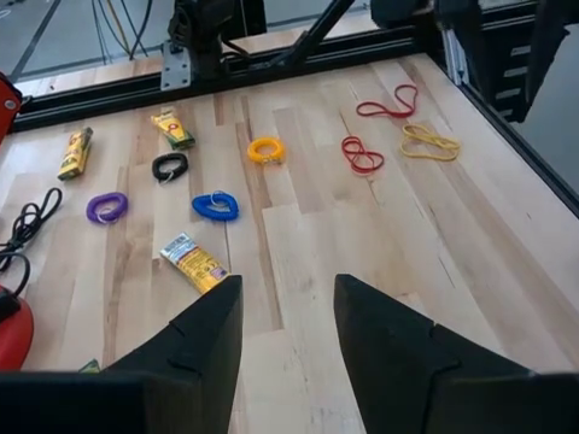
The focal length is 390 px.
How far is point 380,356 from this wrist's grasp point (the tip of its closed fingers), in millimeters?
36

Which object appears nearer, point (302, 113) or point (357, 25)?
point (302, 113)

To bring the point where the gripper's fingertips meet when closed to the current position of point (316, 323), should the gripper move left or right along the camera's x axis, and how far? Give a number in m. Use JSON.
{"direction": "right", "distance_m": 0.024}

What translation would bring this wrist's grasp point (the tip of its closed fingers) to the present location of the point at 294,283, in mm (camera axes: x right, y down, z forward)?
(4, 48, 287)

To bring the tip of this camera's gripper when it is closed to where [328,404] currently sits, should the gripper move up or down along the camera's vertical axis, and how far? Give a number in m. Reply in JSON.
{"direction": "down", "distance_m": 0.133}

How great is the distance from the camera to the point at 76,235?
0.461 metres

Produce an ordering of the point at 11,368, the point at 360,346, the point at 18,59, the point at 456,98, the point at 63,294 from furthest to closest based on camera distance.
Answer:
the point at 18,59, the point at 456,98, the point at 63,294, the point at 11,368, the point at 360,346

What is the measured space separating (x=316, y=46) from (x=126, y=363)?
0.653 m

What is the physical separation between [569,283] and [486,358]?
0.389 metres

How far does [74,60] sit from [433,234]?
3.236 meters

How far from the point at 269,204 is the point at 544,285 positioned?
28.7 centimetres

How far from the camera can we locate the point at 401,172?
0.491 m

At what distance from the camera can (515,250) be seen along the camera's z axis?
1.334 ft

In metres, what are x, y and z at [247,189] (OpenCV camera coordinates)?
(-0.053, -0.034, 0.490)

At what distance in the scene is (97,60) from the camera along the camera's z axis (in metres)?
2.797

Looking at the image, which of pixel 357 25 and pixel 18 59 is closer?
pixel 357 25

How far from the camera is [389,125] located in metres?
0.552

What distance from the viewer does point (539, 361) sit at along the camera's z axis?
0.335 meters

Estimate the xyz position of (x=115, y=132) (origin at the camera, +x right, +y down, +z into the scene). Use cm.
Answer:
(-27.7, -13.5, 59.9)

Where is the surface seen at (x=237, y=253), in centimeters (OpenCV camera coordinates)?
(-5.8, 4.0, 42.6)

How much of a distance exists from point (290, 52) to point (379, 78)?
15.0cm

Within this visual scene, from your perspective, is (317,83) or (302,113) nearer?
(302,113)

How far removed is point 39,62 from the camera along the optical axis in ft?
9.470

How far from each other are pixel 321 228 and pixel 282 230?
4.3 cm

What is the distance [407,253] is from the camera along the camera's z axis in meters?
0.412

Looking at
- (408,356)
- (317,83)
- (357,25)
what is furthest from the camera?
(357,25)

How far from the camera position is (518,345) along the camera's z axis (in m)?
0.344
